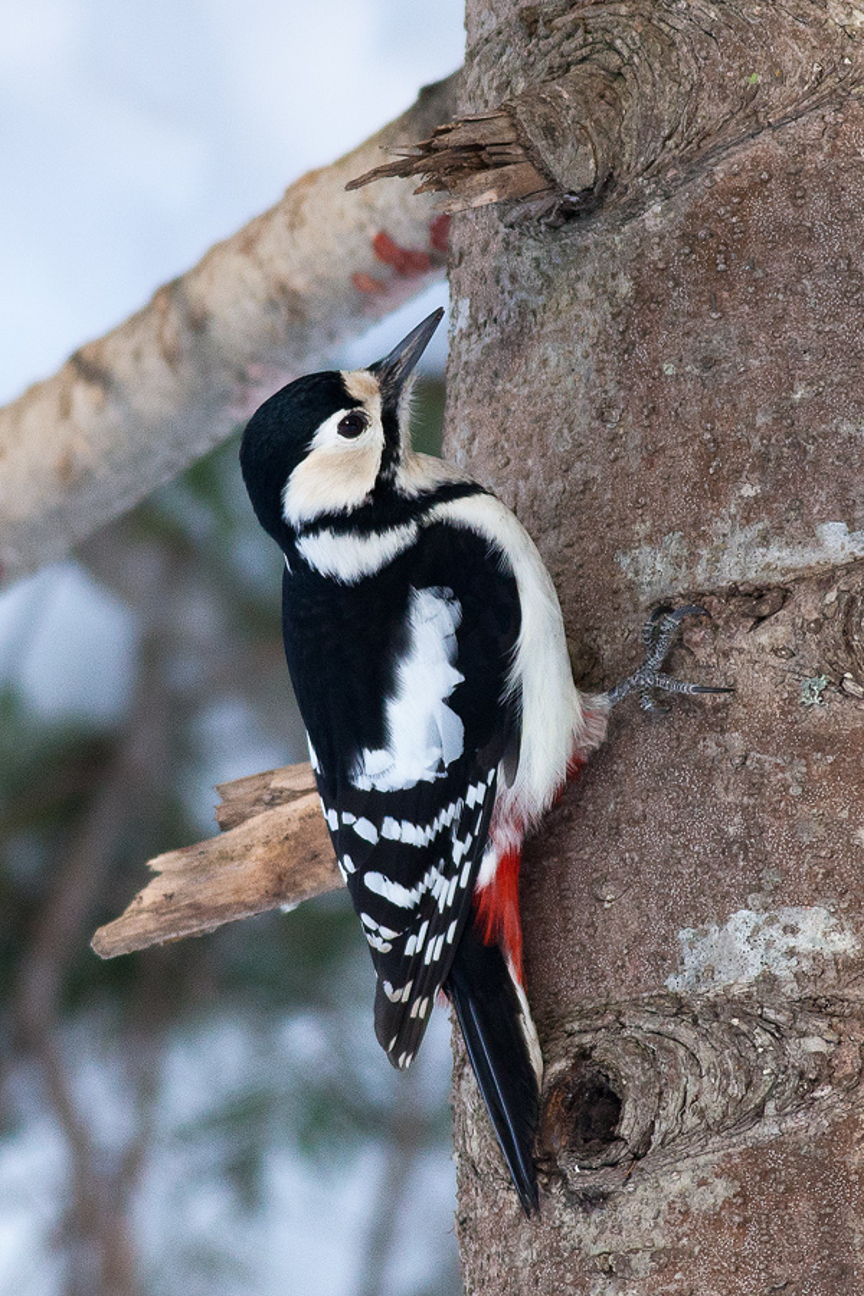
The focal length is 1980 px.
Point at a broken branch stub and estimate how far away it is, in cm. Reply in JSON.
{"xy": [234, 866], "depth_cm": 50.3}
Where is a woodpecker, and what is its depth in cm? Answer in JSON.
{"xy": [428, 706], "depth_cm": 46.8}
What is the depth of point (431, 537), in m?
0.48
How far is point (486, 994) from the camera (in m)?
0.43
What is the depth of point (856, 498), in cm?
41.2
